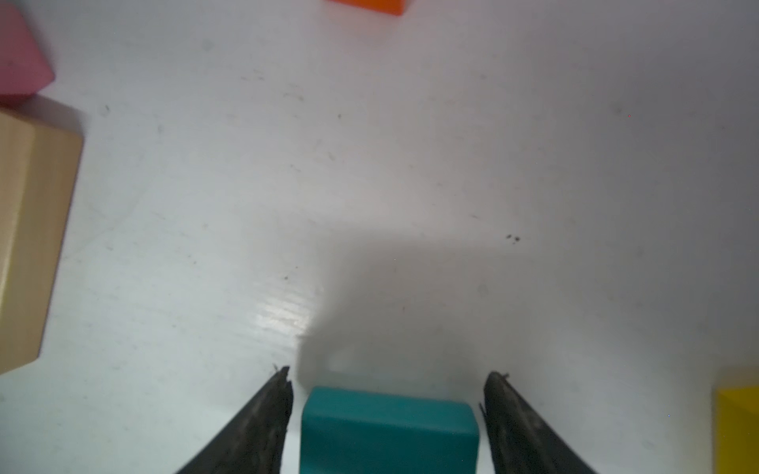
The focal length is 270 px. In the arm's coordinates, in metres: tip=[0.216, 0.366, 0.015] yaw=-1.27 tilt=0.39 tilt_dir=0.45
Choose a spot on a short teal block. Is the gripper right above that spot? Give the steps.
Short teal block: at (390, 431)
Spot straight below the gripper: (393, 389)
Gap right in the image: about -0.001 m
Gap up in the image: about -0.004 m
Image right, in the arm's axes = (cos(yaw), sin(yaw)) = (cos(-1.27), sin(-1.27)) = (0.296, -0.955)
Image up, in the arm's axes = (-sin(yaw), cos(yaw)) = (0.955, 0.296)
Move = gap right * image right + gap up * image up = -0.001 * (0.296, -0.955) + (-0.004) * (0.955, 0.296) = (-0.004, 0.000) m
Target = tip + move = (0.216, 0.366) + (-0.004, 0.000) = (0.212, 0.366) m
Length of the move = sqrt((-0.004)^2 + 0.000^2) = 0.004 m
Lined up (within 0.02 m)? 0.004 < 0.02, so yes
